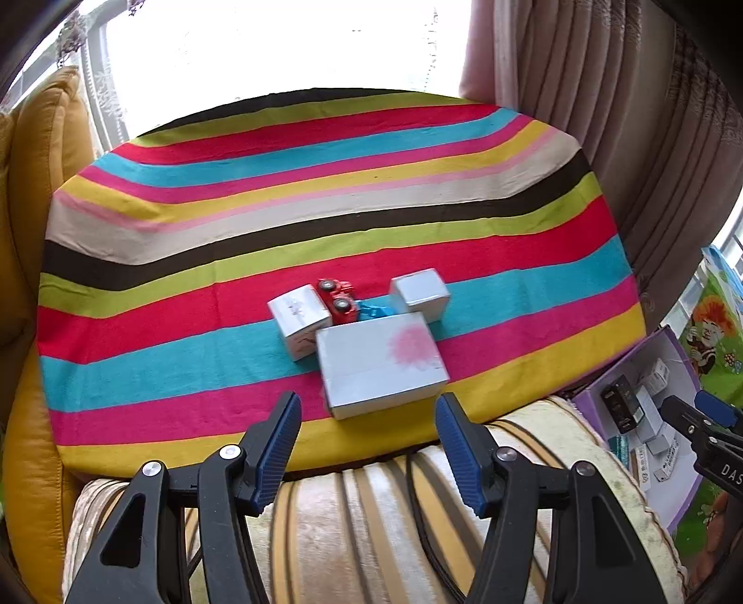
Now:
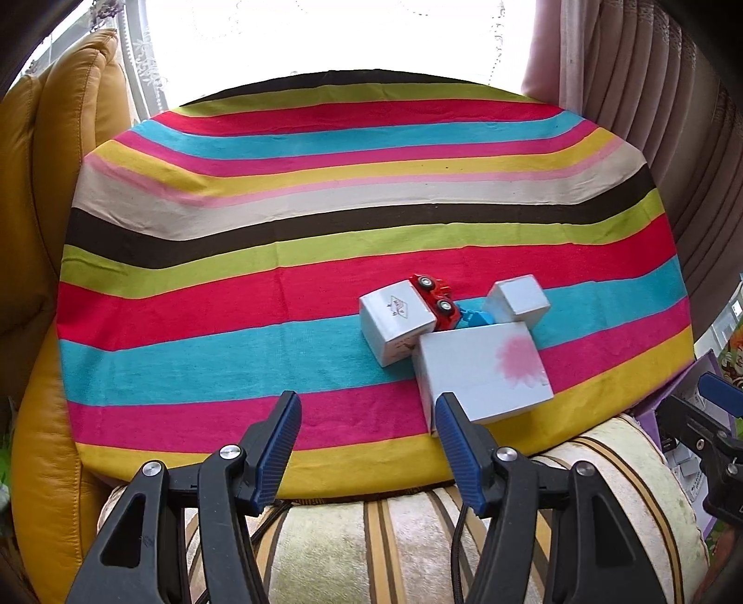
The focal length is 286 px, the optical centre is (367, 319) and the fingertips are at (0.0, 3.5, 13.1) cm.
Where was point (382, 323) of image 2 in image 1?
[284, 322]
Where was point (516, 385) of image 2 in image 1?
[406, 370]
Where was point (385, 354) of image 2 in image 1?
[291, 349]
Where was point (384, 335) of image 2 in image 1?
[285, 332]
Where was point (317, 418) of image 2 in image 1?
[241, 407]
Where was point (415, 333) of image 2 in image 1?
[312, 329]
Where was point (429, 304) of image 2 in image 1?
[326, 303]
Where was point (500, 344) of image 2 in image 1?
[392, 333]
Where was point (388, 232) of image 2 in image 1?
[311, 243]
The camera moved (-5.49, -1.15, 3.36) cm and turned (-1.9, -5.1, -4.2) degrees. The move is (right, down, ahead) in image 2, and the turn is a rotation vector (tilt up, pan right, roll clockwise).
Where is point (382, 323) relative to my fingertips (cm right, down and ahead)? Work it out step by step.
Match in image 1: (284, 322)
Lens distortion: small
Without the rotation = (284, 322) rotated by (1.9, 5.1, 4.2) degrees = (311, 308)
Parallax in x = 311 − 382 = -71 px
Pixels from centre = 311 − 367 = -56 px
Depth = (focal length × move right − pixels from centre × move ahead) ÷ parallax = (286 × (-5.49) − (-56) × 3.36) ÷ (-71) = (-1570.14 − (-188.16)) ÷ (-71) = -1381.98 ÷ (-71) = 19.5 cm
Right of the camera = (x − centre x) × depth ÷ focal length = (382 − 367) × 19.5 ÷ 286 = 1.0 cm
Down from the camera = (y − centre y) × depth ÷ focal length = (323 − 319) × 19.5 ÷ 286 = 0.3 cm
From the fingertips = (right, down, depth) − fingertips = (1.0, 0.3, 19.5) − (0.0, 3.5, 13.1) = (1.0, -3.2, 6.4) cm
If I closed now, would that point be between the fingertips? no
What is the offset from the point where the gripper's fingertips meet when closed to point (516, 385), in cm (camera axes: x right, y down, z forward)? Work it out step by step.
Match in image 1: (406, 370)
Lens distortion: too large to triangulate
Estimated depth ≈ 16.7 cm
Right of the camera ≈ 9.9 cm
Down from the camera ≈ 4.4 cm
From the fingertips = (right, down, depth) − fingertips = (9.9, 4.4, 16.7) − (0.0, 3.5, 13.1) = (9.9, 0.9, 3.6) cm
If I closed now, would that point be between the fingertips? no
